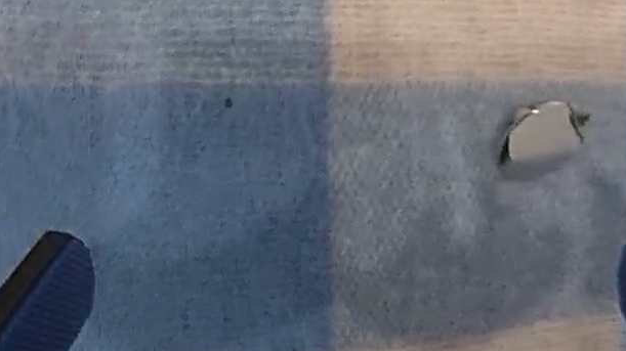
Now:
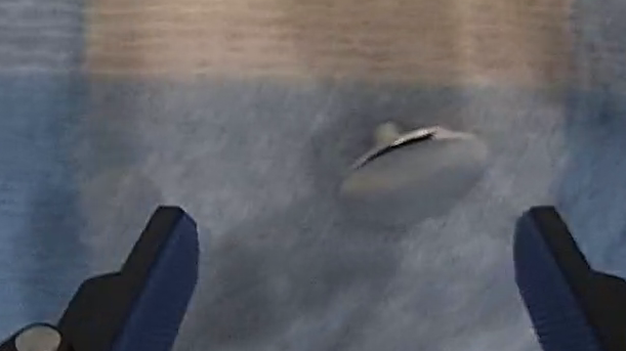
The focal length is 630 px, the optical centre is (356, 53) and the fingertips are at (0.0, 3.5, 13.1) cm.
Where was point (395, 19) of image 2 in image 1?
[522, 40]
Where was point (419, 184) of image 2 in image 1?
[543, 148]
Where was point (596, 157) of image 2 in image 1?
out of view
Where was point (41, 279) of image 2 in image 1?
[296, 229]
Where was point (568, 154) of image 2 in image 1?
out of view
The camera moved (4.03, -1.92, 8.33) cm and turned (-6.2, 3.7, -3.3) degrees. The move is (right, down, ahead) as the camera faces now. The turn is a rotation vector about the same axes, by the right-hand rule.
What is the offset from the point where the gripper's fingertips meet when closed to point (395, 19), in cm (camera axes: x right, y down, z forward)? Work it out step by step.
Same point in image 1: (522, 40)
Lens distortion: small
Corrected for the turn = (522, 40) rotated by (6.2, -3.7, 3.3) degrees = (483, -20)
Shift in x = 483 - 395 = 88 px
Pixels from centre = 483 - 356 = 127 px
Depth = (focal length * move right - pixels from centre * move ahead) / shift = (630 * 4.03 - 127 * 8.33) / 88 = (2538.9 - 1057.91) / 88 = 1480.99 / 88 = 16.8 cm
Right of the camera = (x - centre x) * depth / focal length = (395 - 356) * 16.8 / 630 = 1.0 cm
Down from the camera = (y - centre y) * depth / focal length = (19 - 53) * 16.8 / 630 = -0.9 cm
From the fingertips = (right, down, depth) - fingertips = (1.0, -0.9, 16.8) - (0.0, 3.5, 13.1) = (1.0, -4.4, 3.7) cm
Between the fingers? no
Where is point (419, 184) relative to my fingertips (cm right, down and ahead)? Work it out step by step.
Same point in image 1: (543, 148)
Lens distortion: small
Corrected for the turn = (543, 148) rotated by (6.2, -3.7, 3.3) degrees = (494, 87)
Shift in y = 87 - 184 = -97 px
Pixels from centre = 87 - 53 = 34 px
Depth = (focal length * move down - pixels from centre * move ahead) / shift = (630 * (-1.92) - 34 * 8.33) / (-97) = (-1209.6 - 283.22) / (-97) = -1492.82 / (-97) = 15.4 cm
Right of the camera = (x - centre x) * depth / focal length = (419 - 356) * 15.4 / 630 = 1.5 cm
Down from the camera = (y - centre y) * depth / focal length = (184 - 53) * 15.4 / 630 = 3.2 cm
From the fingertips = (right, down, depth) - fingertips = (1.5, 3.2, 15.4) - (0.0, 3.5, 13.1) = (1.5, -0.3, 2.3) cm
Between the fingers? no
